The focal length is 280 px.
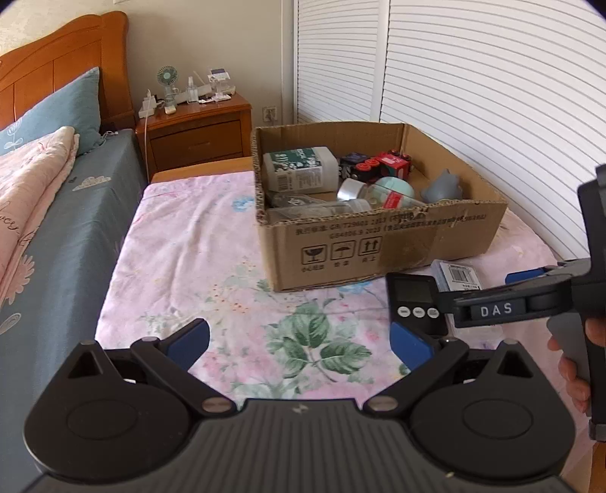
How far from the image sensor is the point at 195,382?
0.07 m

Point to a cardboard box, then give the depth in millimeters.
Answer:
(379, 243), 227 millimeters

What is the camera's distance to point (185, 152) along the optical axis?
101.4 centimetres

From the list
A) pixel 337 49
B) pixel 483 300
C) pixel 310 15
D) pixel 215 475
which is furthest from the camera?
pixel 310 15

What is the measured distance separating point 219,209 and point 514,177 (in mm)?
545

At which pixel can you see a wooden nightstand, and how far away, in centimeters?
[197, 129], 97.0 centimeters

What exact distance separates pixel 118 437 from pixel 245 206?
1.059 ft

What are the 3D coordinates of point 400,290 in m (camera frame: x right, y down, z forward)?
(0.090, 0.032, 0.238)

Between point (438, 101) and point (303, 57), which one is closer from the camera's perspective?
point (438, 101)

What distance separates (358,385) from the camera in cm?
18.6

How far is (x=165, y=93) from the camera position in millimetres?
1002

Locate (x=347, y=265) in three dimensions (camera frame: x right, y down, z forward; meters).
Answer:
(0.041, 0.009, 0.237)

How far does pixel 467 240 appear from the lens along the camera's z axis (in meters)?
0.25

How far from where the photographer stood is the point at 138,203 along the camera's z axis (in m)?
0.83

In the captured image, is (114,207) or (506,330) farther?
(114,207)

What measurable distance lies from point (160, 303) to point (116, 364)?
0.574ft

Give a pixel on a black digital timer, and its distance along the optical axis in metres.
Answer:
[415,300], 0.229 metres

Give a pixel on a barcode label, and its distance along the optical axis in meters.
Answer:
(456, 275), 0.240 meters

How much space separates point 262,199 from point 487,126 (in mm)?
528

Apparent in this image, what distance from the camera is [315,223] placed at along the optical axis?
200 mm

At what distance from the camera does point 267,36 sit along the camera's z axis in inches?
43.90
